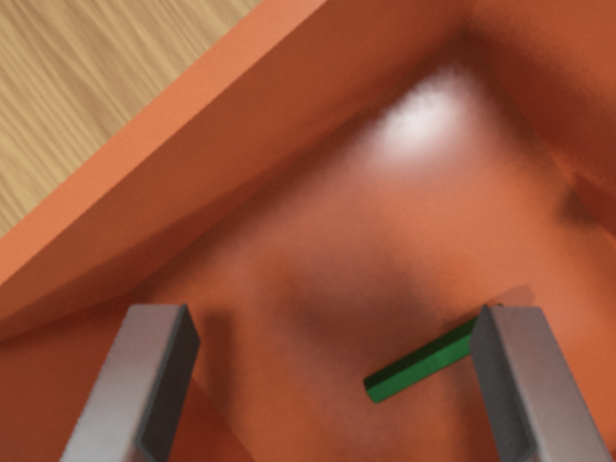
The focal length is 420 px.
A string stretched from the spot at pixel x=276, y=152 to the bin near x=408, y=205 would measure 0.047 metres.
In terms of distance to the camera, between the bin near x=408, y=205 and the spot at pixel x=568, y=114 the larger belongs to the bin near x=408, y=205.
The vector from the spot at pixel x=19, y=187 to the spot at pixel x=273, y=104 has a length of 0.129 metres.
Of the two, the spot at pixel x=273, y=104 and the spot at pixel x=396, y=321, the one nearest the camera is the spot at pixel x=273, y=104.
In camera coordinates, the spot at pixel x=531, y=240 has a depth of 0.126 metres.
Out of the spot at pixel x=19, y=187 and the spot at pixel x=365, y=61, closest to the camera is the spot at pixel x=365, y=61.
